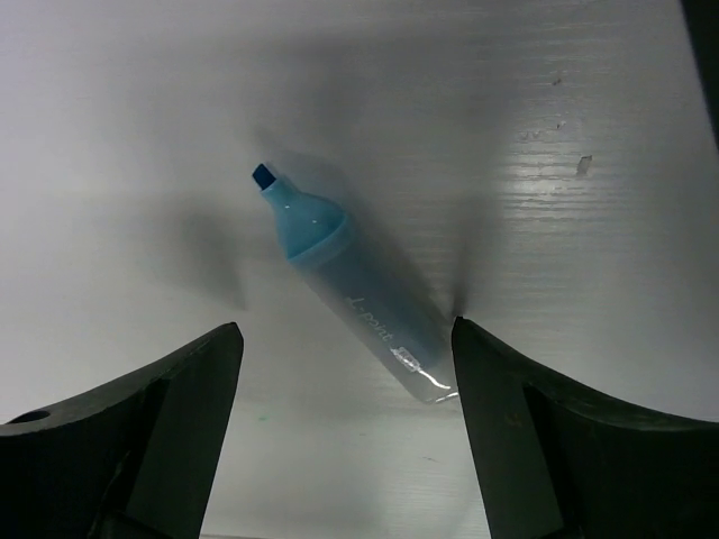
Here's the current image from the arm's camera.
I need to know: is the point at (507, 416) over 4.8 cm from the camera? (Y/N)
Y

Give the pixel coordinates of the pale blue marker.
(354, 286)

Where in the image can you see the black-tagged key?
This photo doesn't show any black-tagged key.

